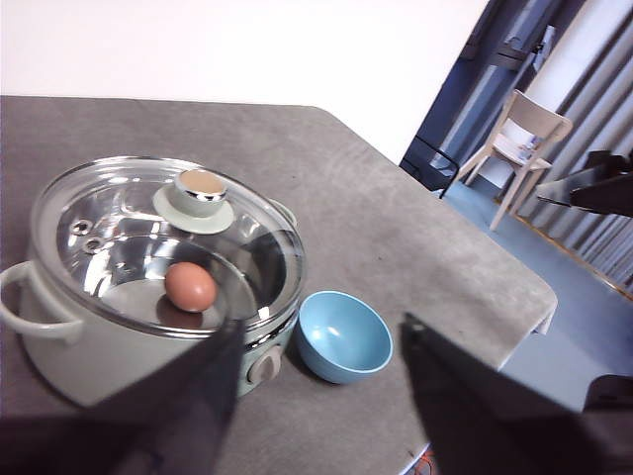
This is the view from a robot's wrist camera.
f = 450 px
Question: Annotating this image, I draw a line starting at the gripper and ending at the lid. Does it head right or left?
Answer: left

Question: Is the lid neither right of the centre nor in the exact middle of the photo?
Answer: yes

Question: Does the left side of the frame lie nearer to the brown egg @ (190, 286) than the right side does?
Answer: yes

